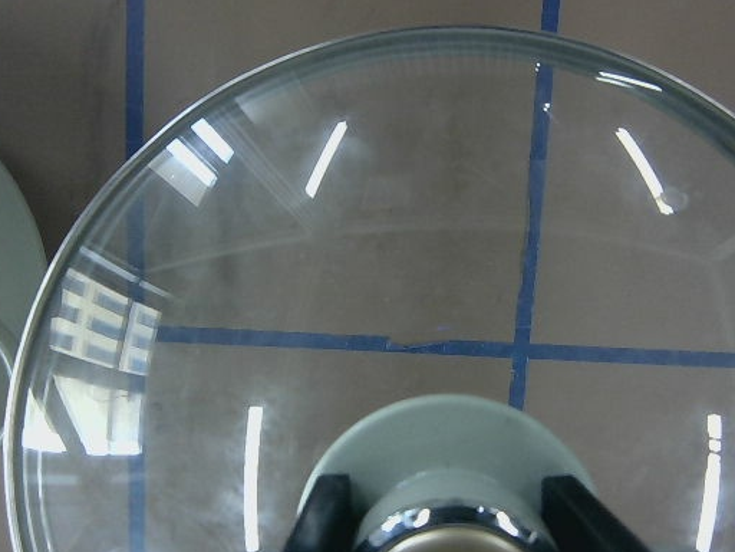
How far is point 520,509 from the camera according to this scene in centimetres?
13.2

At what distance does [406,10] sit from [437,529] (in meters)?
0.320

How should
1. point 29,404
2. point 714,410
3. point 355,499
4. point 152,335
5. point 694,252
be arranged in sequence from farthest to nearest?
point 714,410
point 694,252
point 152,335
point 29,404
point 355,499

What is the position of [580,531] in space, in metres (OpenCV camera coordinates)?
(0.041, 0.049, 0.126)

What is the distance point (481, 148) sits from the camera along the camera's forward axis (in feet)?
1.058

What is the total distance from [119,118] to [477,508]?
0.336m

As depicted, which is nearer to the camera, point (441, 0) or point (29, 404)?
point (29, 404)

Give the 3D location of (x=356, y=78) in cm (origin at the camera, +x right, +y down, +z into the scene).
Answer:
(-0.3, -6.1, 20.4)

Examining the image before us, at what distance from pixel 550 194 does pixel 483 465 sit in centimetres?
24.7

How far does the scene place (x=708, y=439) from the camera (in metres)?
0.386

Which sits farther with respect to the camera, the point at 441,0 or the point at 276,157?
the point at 441,0

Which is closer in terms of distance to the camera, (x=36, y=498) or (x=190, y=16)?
(x=36, y=498)

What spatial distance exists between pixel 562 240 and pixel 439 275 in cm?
7.5

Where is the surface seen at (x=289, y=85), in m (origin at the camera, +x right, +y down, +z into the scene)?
(-0.024, -0.057, 0.200)

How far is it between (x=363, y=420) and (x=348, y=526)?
0.085 feet

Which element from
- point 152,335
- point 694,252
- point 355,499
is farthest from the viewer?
point 694,252

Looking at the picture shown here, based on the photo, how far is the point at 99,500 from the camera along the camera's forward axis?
0.696ft

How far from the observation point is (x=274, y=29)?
1.238 ft

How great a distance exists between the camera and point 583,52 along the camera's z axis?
0.205 metres

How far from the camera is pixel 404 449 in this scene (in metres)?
0.151

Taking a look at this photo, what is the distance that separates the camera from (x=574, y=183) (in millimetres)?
360

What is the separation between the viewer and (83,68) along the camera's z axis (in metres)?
0.383

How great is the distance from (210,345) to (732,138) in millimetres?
268
